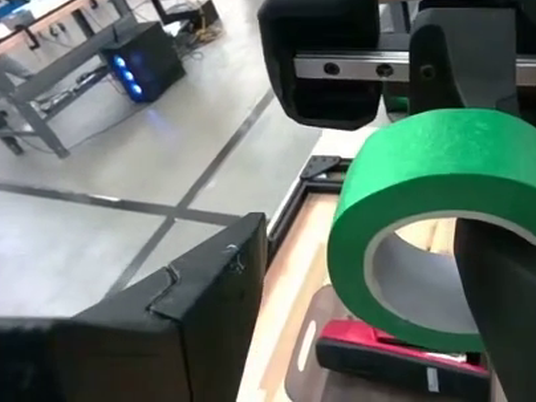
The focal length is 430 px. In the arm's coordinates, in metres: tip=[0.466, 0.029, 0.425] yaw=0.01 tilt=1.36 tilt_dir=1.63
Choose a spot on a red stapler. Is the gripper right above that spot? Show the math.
Red stapler: at (402, 356)
Spot straight below the gripper: (365, 241)
Gap right in the image ≈ -0.009 m (measured in the arm's xy plane; from this camera angle, the point appears right of the landing spot)
Gap up in the image ≈ 0.191 m (measured in the arm's xy plane; from this camera angle, the point appears below the landing spot)
Image right, in the arm's axes = (cos(yaw), sin(yaw)) = (cos(0.01), sin(0.01)) = (1.000, 0.010)
Image up, in the arm's axes = (-sin(yaw), cos(yaw)) = (-0.010, 1.000)
Move = gap right × image right + gap up × image up = -0.009 × (1.000, 0.010) + 0.191 × (-0.010, 1.000) = (-0.011, 0.191) m
New position = tip + move = (0.466, 0.029) + (-0.011, 0.191) = (0.455, 0.220) m
Length of the move = √((-0.011)² + 0.191²) = 0.191 m
Lined up (within 0.02 m)? 0.191 ≥ 0.02, so no
